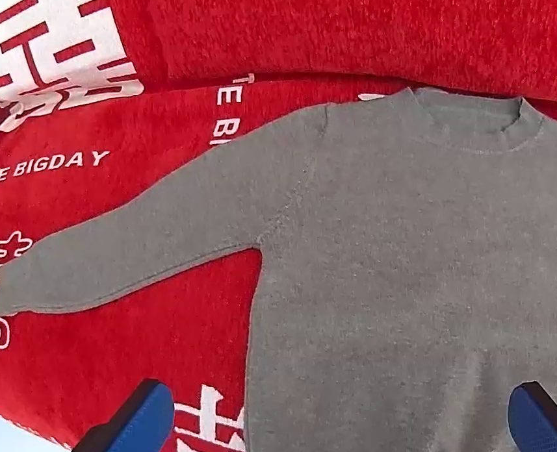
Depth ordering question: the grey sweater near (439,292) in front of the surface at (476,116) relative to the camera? Yep.
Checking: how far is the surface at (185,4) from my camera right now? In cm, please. Around 42.3 cm.
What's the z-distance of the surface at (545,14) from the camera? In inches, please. Around 11.7 in.
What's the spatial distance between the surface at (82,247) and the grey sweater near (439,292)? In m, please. Around 0.416 m.
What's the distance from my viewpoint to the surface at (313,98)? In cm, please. Around 47.9 cm.
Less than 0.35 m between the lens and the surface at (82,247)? Nope.
